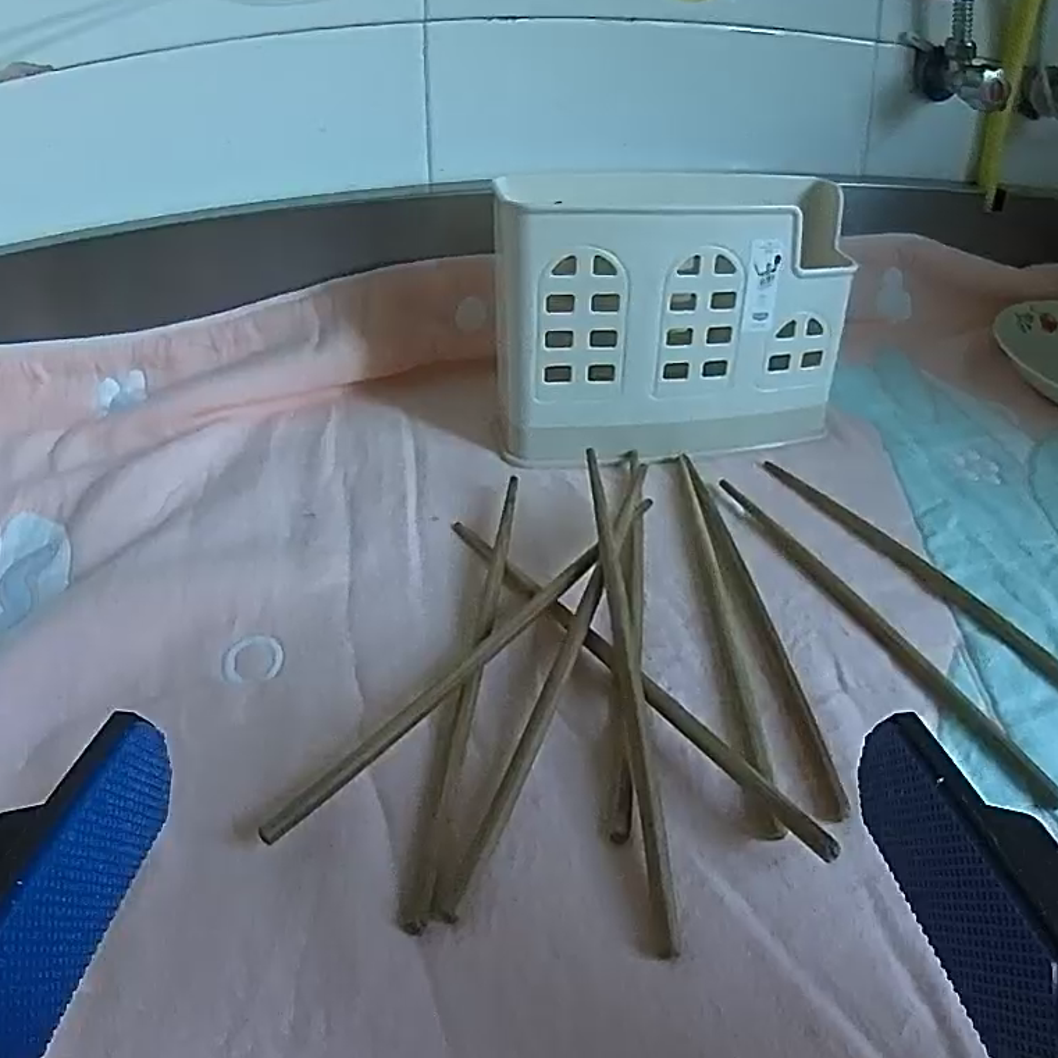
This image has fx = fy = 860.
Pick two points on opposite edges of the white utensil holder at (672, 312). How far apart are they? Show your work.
Physical size: about 15.5 cm
Edges: (672, 174), (681, 452)
Size in pixels = sqrt((681 - 672)^2 + (452 - 174)^2) = 278 px
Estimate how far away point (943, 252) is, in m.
0.596
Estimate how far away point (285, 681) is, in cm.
32.6
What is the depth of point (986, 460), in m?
0.466
